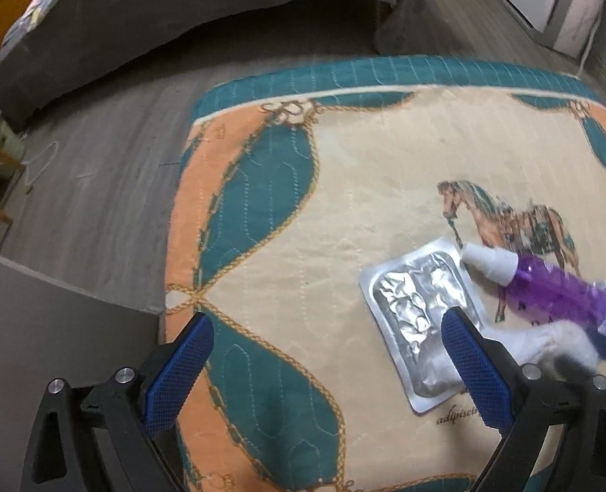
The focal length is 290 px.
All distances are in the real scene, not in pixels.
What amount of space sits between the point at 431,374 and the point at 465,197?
0.420ft

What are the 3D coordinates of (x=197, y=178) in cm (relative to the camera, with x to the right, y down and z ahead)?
(-8.7, -5.4, 22.0)

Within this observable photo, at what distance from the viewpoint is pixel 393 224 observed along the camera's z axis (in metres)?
0.188

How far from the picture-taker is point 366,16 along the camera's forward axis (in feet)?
2.125

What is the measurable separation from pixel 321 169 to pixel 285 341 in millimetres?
125

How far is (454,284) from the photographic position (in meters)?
0.163

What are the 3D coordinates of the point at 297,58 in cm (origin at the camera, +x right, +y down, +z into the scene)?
(-2.4, -46.5, 60.4)

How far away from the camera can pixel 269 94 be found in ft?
0.765

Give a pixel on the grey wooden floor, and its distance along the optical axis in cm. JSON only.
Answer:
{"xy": [109, 187], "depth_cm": 56.8}

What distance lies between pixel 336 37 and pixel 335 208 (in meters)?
0.682

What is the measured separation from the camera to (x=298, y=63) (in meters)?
0.596

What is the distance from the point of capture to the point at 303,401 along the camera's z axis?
15.7 cm

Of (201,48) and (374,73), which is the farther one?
(201,48)

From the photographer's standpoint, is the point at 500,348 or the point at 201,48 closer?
the point at 500,348

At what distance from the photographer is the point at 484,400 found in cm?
6.5

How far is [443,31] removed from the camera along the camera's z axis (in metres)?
0.588

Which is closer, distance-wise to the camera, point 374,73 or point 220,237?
point 220,237

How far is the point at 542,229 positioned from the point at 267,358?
222mm

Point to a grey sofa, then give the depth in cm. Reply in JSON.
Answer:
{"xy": [188, 15], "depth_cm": 53.6}
